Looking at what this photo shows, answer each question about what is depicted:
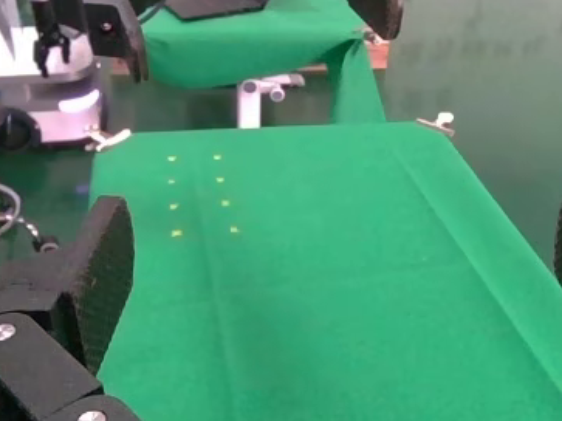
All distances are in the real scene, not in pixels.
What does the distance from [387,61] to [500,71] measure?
1.482 feet

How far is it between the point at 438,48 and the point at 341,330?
7.650 ft

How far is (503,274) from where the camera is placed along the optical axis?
31.65 inches

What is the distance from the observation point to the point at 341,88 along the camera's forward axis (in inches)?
60.34

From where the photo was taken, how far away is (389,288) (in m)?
0.792

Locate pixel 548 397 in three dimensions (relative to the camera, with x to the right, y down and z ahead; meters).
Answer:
(0.261, 0.181, 0.655)

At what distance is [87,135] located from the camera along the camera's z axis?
208.5cm

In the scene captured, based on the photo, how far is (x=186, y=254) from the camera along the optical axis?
85.1 cm

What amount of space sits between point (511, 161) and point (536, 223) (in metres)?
0.313

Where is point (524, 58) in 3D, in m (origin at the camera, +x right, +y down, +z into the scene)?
(1.011, -0.634, 2.738)

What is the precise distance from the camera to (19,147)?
202.9 cm

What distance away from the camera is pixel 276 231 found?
88.7 cm

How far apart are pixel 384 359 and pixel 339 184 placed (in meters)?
0.327

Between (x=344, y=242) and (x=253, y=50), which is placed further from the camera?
(x=253, y=50)

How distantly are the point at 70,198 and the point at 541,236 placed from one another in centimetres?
129.5

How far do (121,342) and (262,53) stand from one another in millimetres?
912

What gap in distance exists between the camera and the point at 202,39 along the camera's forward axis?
1.456 m

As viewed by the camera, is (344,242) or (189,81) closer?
(344,242)

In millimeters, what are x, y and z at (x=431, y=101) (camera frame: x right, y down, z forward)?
(554, -403, 2450)

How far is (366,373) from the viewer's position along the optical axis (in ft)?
2.261
